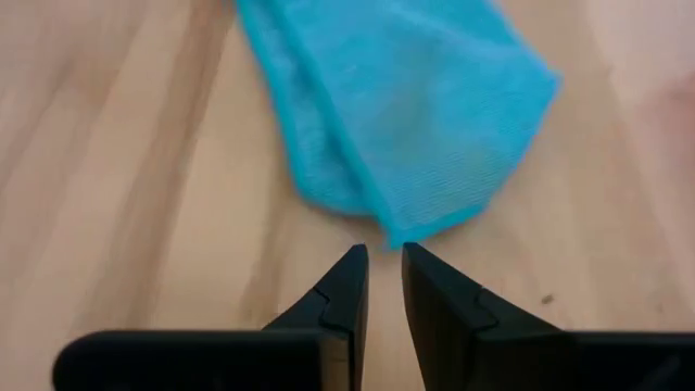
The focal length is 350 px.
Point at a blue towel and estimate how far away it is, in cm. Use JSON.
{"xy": [414, 88], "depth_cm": 18.0}
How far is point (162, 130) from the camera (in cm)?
16.5
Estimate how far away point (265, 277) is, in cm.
14.3
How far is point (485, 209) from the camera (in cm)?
16.9
